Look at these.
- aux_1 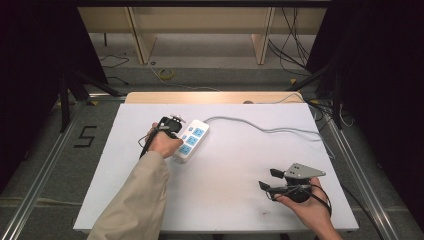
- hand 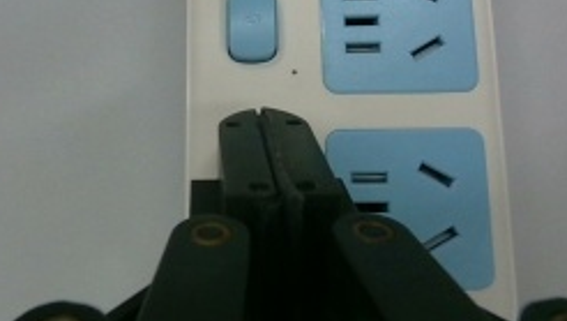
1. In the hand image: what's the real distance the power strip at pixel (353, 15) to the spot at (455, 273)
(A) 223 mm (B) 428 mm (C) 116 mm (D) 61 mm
D
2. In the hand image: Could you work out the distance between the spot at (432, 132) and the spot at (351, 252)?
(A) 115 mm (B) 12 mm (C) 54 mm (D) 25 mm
C
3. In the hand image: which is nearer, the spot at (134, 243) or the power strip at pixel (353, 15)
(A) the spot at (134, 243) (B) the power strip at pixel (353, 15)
B
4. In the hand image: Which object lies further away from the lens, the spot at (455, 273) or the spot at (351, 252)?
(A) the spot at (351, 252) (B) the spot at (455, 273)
B
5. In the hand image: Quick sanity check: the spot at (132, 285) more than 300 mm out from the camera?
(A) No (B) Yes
A
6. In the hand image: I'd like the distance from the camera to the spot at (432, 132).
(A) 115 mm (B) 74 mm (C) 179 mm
A
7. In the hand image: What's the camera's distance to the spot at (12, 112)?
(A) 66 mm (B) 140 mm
B
